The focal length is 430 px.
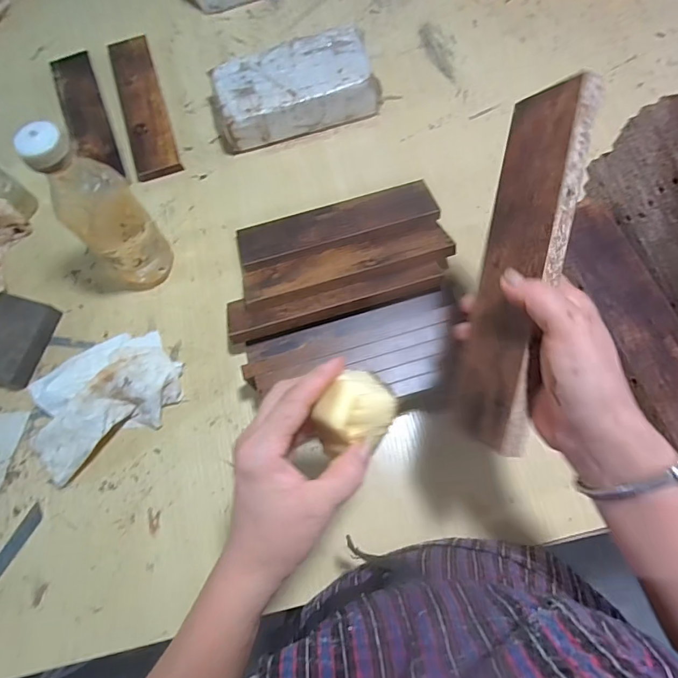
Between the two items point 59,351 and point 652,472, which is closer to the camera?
point 652,472

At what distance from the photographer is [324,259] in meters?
0.509

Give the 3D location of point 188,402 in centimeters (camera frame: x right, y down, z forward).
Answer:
(-16.9, 7.1, 48.0)

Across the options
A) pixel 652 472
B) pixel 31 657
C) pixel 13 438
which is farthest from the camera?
pixel 13 438

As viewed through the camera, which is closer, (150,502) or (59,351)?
(150,502)

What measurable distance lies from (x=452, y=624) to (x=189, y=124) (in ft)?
2.129

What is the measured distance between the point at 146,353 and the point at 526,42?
686mm

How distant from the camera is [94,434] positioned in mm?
444

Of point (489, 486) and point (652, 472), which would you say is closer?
point (652, 472)

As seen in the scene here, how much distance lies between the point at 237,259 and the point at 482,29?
513mm

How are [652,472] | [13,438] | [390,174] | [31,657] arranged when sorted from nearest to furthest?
[652,472]
[31,657]
[13,438]
[390,174]

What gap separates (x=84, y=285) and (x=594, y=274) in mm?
568

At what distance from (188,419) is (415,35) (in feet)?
2.078

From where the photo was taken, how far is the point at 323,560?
0.428 meters

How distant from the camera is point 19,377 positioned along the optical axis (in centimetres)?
48.9

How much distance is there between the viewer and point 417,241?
19.86 inches

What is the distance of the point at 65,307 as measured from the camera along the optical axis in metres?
0.513

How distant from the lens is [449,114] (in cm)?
59.7

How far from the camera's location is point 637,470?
23.5 centimetres

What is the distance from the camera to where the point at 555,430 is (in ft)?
0.868

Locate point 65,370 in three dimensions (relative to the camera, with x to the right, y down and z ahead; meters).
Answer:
(-0.310, 0.036, 0.488)

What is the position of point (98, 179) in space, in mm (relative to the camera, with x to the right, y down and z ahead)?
(-221, -147, 395)

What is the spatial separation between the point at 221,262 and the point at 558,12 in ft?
2.053
